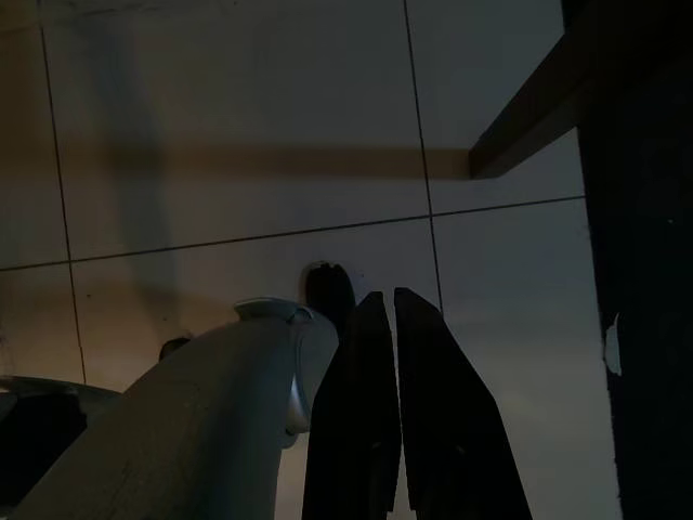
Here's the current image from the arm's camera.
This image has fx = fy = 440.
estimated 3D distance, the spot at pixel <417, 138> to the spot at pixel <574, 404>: 47 centimeters
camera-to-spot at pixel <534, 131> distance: 41 centimeters
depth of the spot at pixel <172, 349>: 66 centimeters
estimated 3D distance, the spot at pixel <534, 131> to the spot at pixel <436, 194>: 25 centimeters
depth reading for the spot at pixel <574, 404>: 65 centimeters
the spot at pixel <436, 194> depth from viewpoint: 65 centimeters
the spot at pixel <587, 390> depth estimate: 65 centimeters
